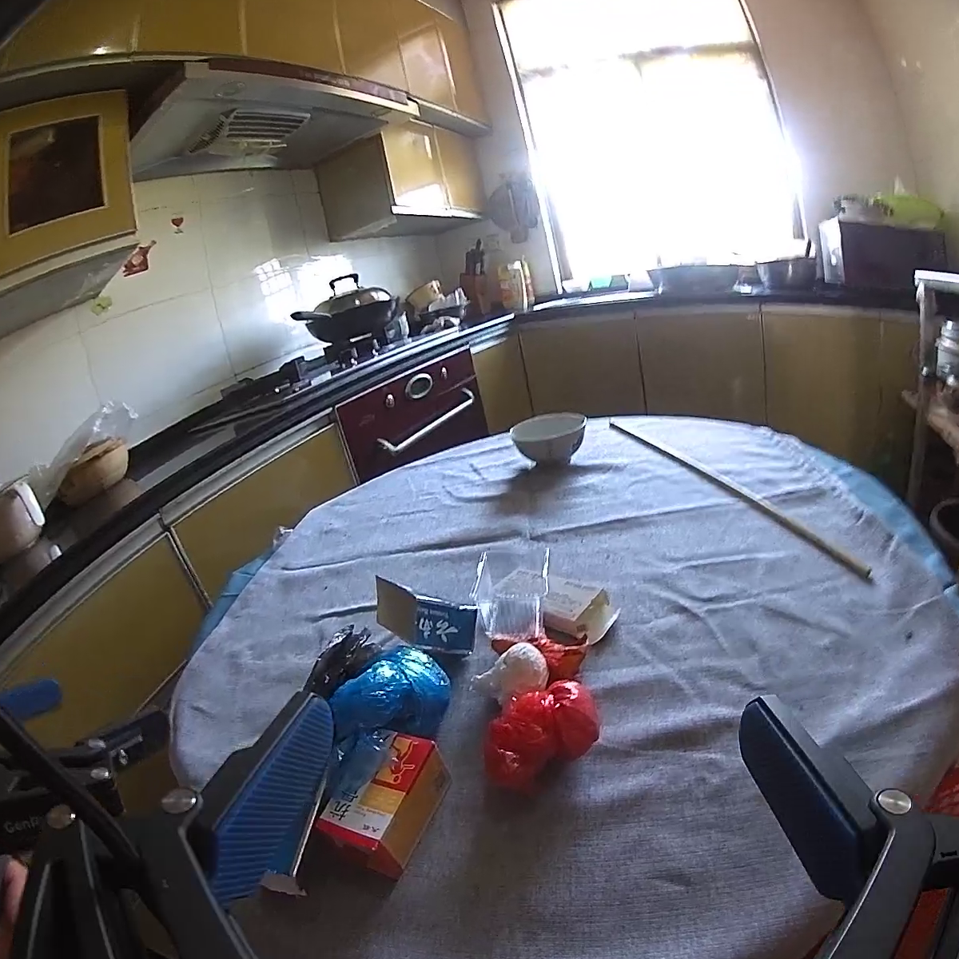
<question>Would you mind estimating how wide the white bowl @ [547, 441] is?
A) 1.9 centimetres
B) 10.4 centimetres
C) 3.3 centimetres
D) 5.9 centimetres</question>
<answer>B</answer>
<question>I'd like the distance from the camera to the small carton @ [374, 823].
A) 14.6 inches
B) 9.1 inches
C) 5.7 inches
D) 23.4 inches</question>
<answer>B</answer>
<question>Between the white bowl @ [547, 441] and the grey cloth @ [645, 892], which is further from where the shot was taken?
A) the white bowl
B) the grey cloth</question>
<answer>A</answer>
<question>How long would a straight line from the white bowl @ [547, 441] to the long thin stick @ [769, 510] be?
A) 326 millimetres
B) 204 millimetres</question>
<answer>A</answer>
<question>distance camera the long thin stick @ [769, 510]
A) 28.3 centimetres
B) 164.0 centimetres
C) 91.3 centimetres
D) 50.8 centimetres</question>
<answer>D</answer>
